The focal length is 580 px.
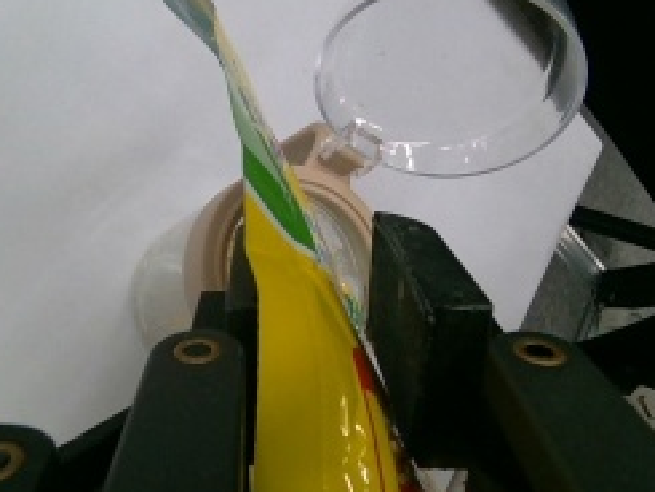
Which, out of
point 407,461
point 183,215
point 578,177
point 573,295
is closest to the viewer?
point 407,461

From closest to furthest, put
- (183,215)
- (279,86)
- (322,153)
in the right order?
(322,153)
(183,215)
(279,86)

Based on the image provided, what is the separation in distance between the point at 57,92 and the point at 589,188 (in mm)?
1557

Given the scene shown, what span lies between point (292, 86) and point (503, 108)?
164 millimetres

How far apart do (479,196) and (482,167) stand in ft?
0.64

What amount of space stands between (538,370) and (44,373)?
22.1cm

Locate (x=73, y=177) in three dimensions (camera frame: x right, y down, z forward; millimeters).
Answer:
(-116, -31, 256)

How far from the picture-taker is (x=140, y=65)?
0.28 m

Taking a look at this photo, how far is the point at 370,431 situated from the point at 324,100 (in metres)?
0.14

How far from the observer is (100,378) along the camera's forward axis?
24.7 centimetres

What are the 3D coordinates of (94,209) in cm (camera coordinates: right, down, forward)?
(-10.8, -1.7, 25.9)

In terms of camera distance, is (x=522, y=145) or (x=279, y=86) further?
(x=279, y=86)

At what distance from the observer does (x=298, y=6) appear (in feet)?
1.14

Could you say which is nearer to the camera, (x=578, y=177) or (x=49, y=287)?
(x=49, y=287)

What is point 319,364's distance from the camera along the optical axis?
0.08m

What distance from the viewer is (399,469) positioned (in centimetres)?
8.1

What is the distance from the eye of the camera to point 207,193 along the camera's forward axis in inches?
11.48

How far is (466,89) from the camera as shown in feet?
0.65

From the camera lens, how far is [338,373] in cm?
8.4

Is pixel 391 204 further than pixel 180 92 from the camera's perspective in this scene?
Yes

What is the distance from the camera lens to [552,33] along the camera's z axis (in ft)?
0.56

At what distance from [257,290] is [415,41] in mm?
124

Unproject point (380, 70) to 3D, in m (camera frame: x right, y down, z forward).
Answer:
(0.017, -0.058, 0.196)
